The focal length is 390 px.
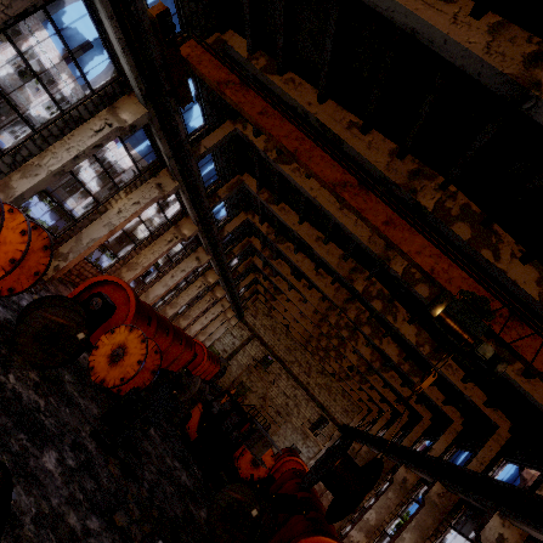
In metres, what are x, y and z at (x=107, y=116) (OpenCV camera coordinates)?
(-5.14, -4.88, 11.87)

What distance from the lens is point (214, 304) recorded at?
3722 centimetres

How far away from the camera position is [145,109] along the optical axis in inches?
470

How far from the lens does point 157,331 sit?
17226mm

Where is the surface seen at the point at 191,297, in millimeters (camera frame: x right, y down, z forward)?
(-5937, 1859, 28624)

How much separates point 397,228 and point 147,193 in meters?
10.7

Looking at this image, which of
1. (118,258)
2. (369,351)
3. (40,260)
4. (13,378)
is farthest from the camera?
(369,351)

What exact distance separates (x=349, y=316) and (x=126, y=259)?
1313 cm

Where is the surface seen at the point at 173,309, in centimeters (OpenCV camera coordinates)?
(-721, 273, 2834)

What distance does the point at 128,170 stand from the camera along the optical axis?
144 feet

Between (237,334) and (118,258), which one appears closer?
(118,258)

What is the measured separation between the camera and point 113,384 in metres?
11.1

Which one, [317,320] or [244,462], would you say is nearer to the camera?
[244,462]

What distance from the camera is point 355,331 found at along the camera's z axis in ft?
89.2

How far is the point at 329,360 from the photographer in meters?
40.5

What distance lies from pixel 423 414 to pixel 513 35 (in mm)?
24276

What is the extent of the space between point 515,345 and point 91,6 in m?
12.9

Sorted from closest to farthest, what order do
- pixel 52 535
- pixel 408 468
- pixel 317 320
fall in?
pixel 52 535, pixel 408 468, pixel 317 320

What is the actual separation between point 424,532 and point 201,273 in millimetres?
19793

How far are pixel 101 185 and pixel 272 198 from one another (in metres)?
29.7

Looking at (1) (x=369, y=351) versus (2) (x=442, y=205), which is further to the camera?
(1) (x=369, y=351)

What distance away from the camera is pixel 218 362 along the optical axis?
3700 centimetres

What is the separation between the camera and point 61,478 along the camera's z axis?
669 centimetres
